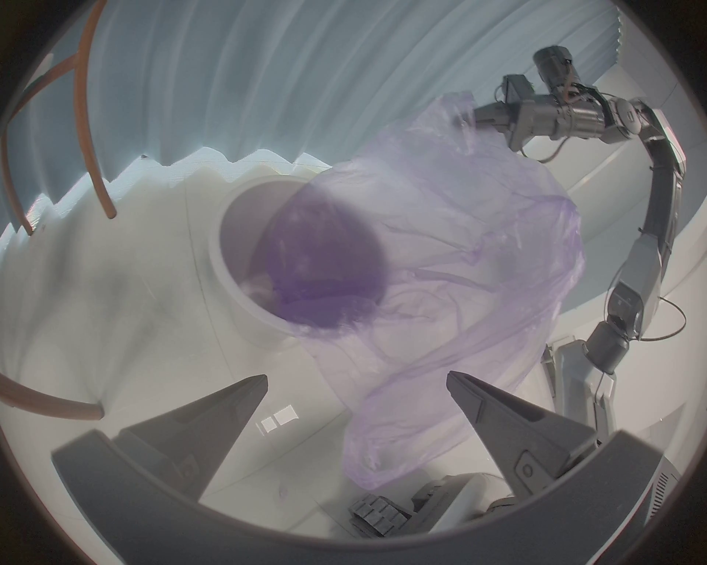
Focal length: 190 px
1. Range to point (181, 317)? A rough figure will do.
Point (181, 317) sits about 28 cm away.
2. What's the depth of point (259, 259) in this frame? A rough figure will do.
About 34 cm from the camera.
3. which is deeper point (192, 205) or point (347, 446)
point (192, 205)
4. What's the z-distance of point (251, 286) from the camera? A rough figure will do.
I'd estimate 37 cm.
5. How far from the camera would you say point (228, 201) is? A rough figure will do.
The depth is 17 cm.
